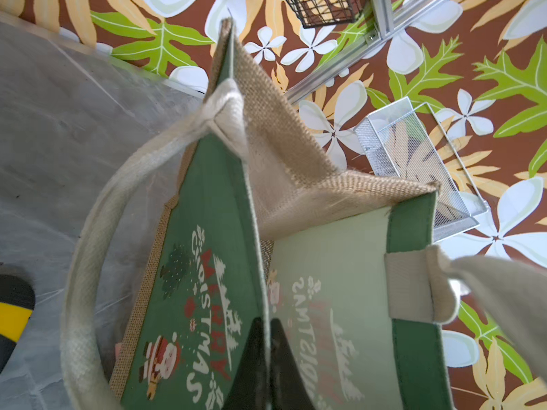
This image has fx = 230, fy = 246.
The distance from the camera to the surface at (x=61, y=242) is 0.24 m.
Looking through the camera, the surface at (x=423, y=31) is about 0.54 m away.
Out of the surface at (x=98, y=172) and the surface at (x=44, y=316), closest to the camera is the surface at (x=44, y=316).
